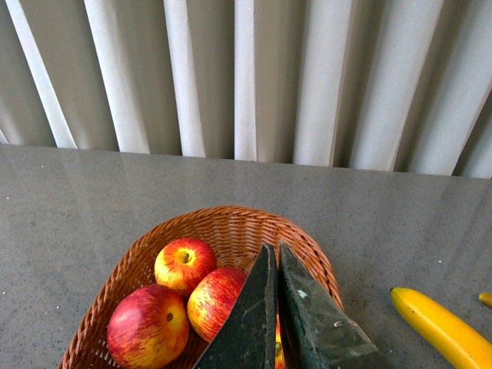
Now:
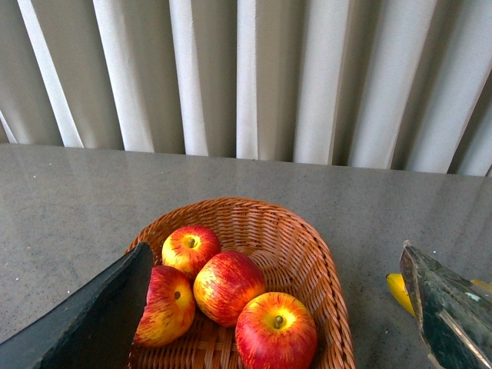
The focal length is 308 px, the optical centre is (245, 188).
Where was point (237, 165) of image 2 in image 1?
[236, 167]
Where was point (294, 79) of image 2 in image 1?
[294, 78]
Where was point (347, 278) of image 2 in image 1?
[349, 291]
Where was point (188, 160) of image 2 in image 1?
[185, 162]
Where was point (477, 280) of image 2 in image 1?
[487, 294]
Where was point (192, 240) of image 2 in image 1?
[186, 254]
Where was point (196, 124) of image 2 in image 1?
[192, 125]
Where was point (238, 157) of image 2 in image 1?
[236, 158]
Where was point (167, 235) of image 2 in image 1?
[160, 247]
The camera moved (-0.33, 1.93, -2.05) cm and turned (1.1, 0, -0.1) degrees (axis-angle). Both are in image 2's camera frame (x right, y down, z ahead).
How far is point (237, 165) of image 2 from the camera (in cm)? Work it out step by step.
Same point in image 1: (236, 167)
Lens distortion: small
Without the rotation = (236, 167) rotated by (-1.1, 0, 0.1) degrees = (236, 173)
Shift in y = 173 - 165 = 8 px, too small to triangulate
Depth ≈ 68.7 cm
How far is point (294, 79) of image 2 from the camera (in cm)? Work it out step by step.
Same point in image 1: (294, 78)
Lens distortion: small
Without the rotation = (294, 78) rotated by (-1.1, 0, 0.1) degrees = (294, 85)
Shift in y = 85 - 79 = 6 px, too small to triangulate
Depth ≈ 61.9 cm
